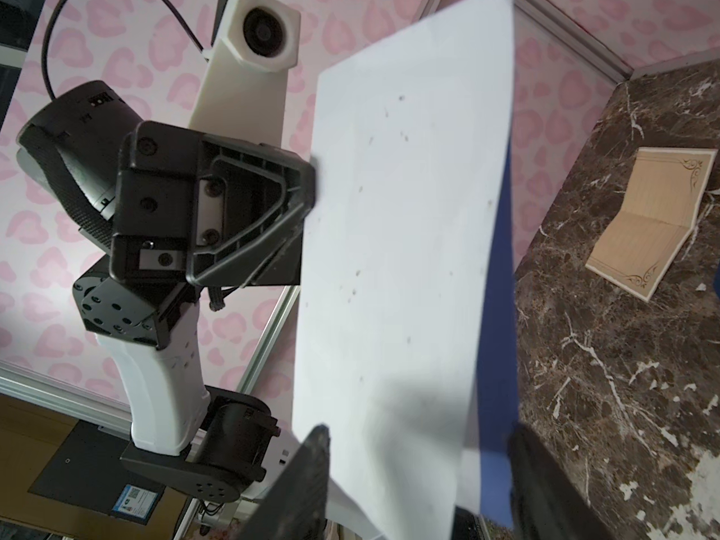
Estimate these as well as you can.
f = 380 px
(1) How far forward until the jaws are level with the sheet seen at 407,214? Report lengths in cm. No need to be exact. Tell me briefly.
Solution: Looks like 3 centimetres.
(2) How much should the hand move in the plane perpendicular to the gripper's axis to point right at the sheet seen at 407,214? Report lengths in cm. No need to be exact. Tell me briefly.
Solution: Jog 0 centimetres left and 5 centimetres up.
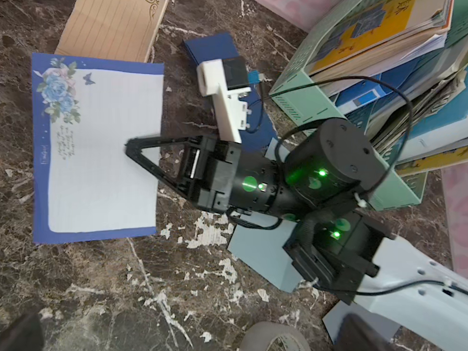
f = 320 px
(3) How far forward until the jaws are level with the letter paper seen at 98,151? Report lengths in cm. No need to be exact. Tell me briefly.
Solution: Looks like 22 centimetres.
